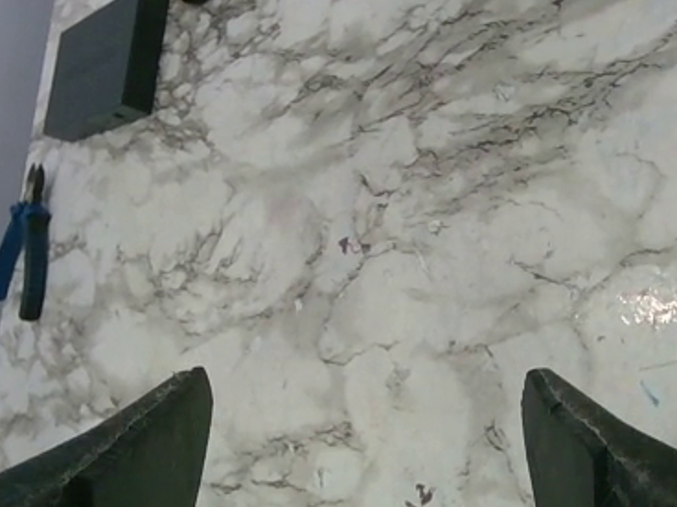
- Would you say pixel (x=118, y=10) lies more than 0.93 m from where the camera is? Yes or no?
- no
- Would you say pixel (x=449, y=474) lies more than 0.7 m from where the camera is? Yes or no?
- no
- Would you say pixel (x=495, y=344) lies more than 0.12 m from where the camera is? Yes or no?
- yes
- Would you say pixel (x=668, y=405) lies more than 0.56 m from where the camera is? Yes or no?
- no
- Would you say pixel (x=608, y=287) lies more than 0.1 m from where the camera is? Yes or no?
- yes
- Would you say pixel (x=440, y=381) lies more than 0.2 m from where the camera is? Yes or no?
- yes
